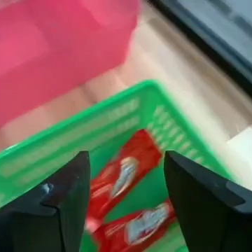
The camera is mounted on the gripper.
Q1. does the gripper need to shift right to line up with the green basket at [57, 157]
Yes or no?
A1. No.

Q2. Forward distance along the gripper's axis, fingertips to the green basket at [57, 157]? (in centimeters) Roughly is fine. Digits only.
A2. 7

